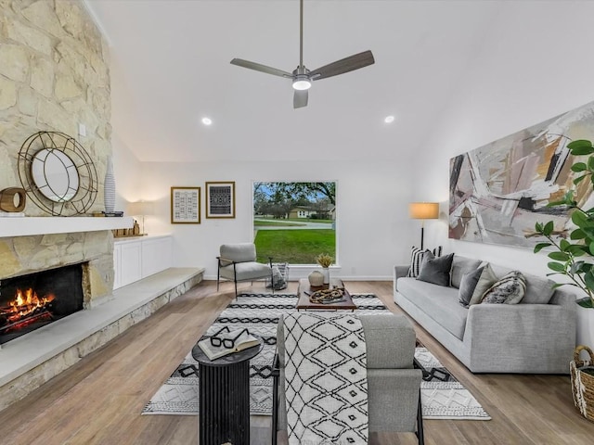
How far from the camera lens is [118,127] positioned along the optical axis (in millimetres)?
5859

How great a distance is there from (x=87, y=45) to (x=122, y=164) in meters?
2.62

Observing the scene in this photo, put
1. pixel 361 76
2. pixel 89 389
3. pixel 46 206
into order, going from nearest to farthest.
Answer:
pixel 89 389, pixel 46 206, pixel 361 76

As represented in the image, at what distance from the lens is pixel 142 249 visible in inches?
219

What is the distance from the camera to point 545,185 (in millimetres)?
3156

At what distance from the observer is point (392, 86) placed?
16.5 ft

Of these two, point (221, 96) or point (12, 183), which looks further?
point (221, 96)

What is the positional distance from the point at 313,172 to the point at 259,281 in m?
2.45

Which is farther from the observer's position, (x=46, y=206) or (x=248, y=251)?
(x=248, y=251)

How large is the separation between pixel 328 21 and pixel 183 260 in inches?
200

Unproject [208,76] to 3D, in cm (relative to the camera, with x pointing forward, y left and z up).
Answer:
(484, 129, 213)

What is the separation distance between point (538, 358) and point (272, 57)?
451 cm

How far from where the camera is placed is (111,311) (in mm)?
3688

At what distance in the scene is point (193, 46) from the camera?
4.39 meters

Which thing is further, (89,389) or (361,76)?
(361,76)

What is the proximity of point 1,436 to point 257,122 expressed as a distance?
4966 mm

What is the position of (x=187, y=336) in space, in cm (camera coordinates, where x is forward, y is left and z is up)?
(370, 122, -128)

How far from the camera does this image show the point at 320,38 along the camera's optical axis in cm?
430

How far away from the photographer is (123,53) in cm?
446

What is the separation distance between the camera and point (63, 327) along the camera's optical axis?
315cm

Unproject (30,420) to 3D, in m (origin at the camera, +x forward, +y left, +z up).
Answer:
(2.18, 1.75, -1.30)

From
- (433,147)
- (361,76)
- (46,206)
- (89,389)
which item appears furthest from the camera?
(433,147)

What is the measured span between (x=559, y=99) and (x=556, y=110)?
10 centimetres
